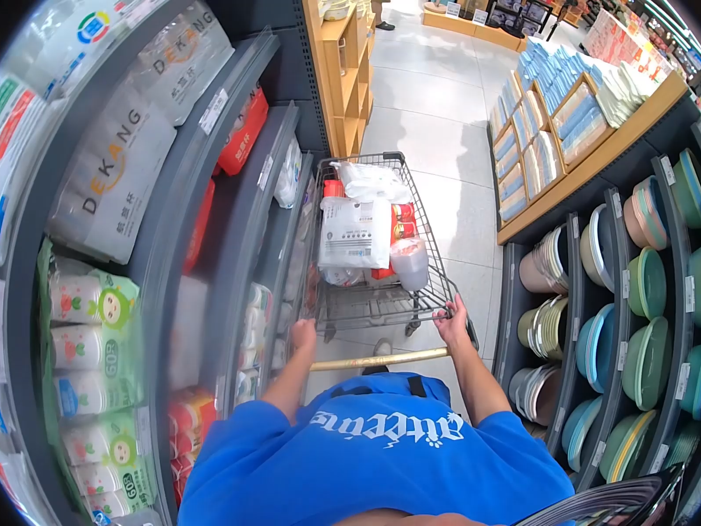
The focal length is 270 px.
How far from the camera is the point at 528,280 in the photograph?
137.4cm

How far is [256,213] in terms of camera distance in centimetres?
69.9

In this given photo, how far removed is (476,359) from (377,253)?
0.51 meters

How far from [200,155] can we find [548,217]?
1530 mm

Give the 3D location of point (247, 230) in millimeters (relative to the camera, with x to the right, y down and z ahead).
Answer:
(-271, -88, 673)

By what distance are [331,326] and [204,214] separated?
1.09 m

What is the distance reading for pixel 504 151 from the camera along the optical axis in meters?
1.64

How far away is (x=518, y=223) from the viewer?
55.92 inches

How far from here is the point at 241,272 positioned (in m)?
0.66

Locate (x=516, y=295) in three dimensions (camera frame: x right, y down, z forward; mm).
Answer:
(1060, 202, 1482)

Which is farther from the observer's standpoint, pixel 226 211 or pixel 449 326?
pixel 226 211

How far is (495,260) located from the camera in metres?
1.71

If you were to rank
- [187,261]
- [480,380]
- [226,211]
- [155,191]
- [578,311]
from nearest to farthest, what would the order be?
[155,191], [480,380], [187,261], [226,211], [578,311]

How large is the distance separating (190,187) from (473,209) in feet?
6.01

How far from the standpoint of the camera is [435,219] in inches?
71.37

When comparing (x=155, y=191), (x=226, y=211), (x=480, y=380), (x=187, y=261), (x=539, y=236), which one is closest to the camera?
(x=155, y=191)

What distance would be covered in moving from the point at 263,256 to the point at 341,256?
305 mm

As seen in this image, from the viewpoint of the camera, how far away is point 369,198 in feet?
3.17

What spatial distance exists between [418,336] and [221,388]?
1226mm

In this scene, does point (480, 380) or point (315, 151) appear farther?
point (315, 151)

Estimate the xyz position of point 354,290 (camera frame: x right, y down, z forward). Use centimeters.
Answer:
(1.8, 13.0, 129.0)

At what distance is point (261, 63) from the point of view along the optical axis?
492 mm
